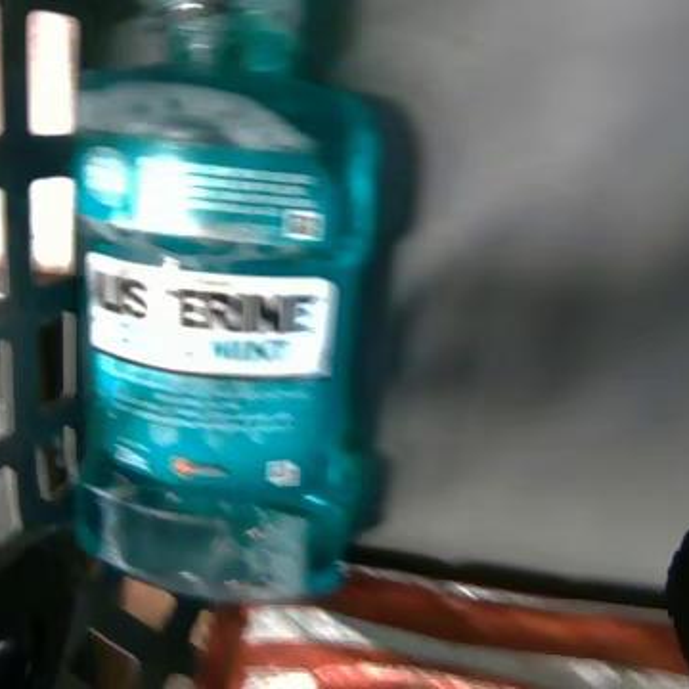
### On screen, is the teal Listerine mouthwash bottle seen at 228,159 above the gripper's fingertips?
Yep

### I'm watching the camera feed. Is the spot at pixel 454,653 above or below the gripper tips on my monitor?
Below

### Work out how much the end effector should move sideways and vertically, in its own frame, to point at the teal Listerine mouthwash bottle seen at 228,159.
2.7 cm to the left / 5.1 cm up

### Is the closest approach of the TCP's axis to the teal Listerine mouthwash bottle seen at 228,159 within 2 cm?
Nope

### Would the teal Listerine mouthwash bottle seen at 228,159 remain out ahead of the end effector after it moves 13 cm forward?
Nope

